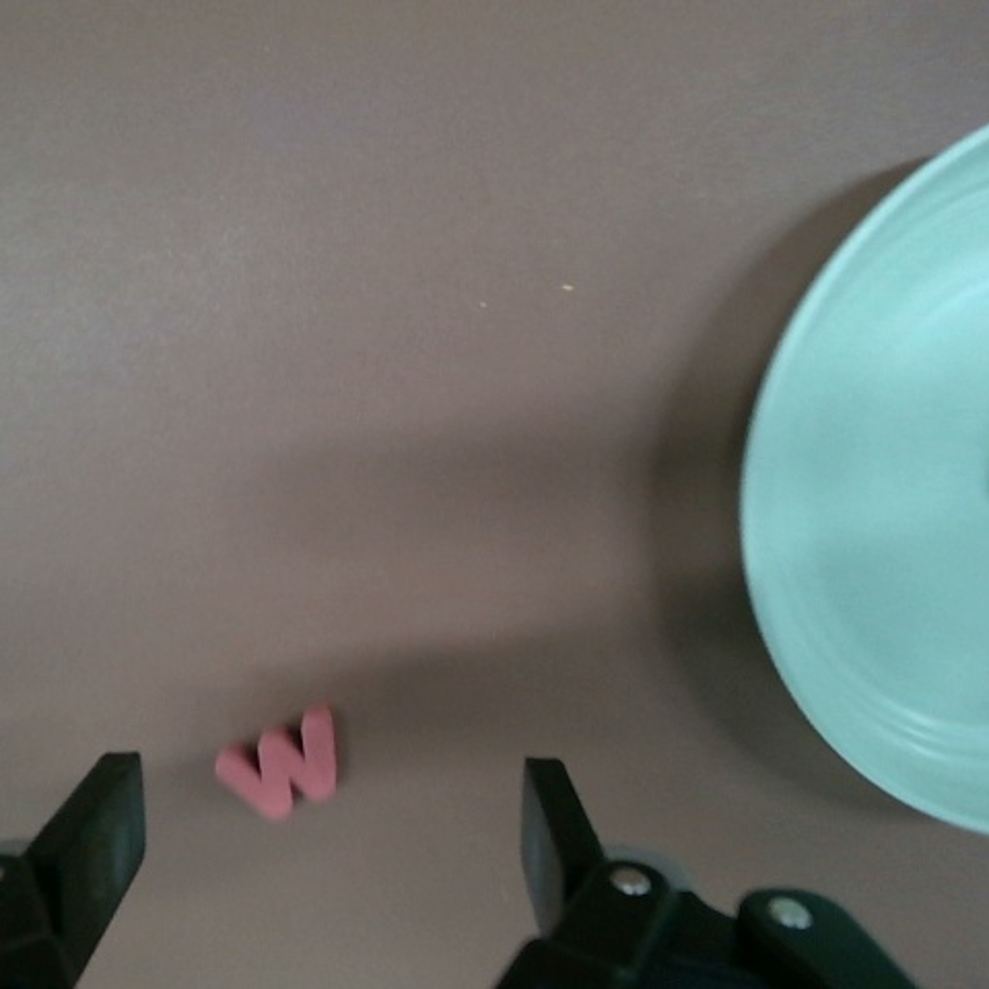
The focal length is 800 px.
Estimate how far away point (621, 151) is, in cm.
21.3
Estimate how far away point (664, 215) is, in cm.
21.5
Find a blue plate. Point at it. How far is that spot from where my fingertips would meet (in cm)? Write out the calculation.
Where the fingertips would meet: at (337, 788), depth ≈ 16.4 cm
Blue plate: at (891, 551), depth ≈ 22.5 cm
Ahead = object depth − fingertip depth = 22.5 − 16.4 = 6.1 cm
Right of the fingertips ≈ 15.3 cm
Down from the fingertips ≈ -4.5 cm
Distance = √(ahead² + right² + down²) = √(6.1² + 15.3² + (-4.5)²) = 17.1 cm
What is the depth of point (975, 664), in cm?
23.0
